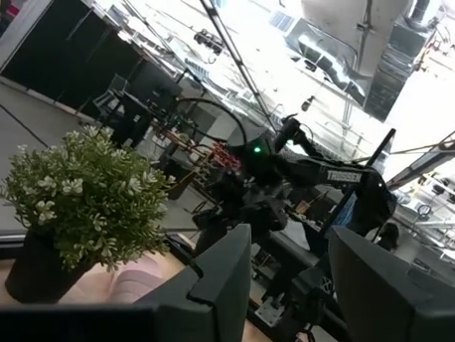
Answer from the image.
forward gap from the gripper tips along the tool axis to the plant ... 22 cm
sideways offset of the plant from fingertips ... left: 20 cm
